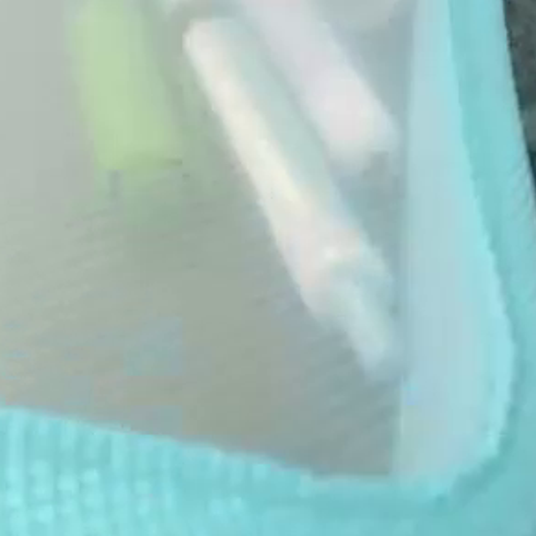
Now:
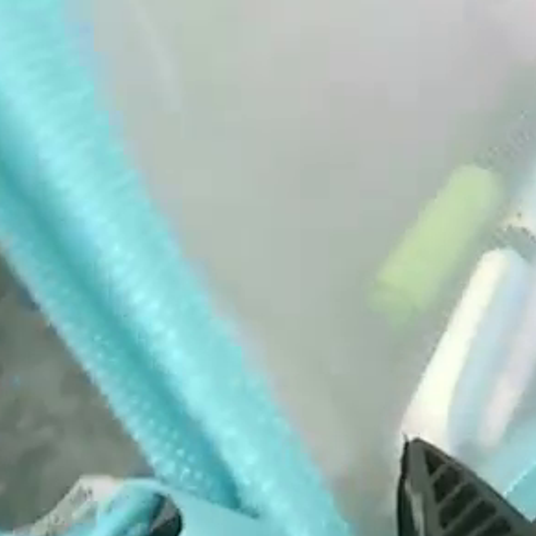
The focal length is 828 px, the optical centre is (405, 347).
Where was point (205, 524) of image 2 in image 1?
moved
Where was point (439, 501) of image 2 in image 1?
moved
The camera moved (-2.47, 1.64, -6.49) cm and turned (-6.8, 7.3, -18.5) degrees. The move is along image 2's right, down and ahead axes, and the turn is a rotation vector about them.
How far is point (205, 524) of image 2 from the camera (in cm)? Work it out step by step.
Same point in image 1: it moved, so can't triangulate
Depth by eye ≈ 9.6 cm
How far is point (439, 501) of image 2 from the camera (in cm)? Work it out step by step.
Same point in image 1: it moved, so can't triangulate
Depth by eye ≈ 12.0 cm
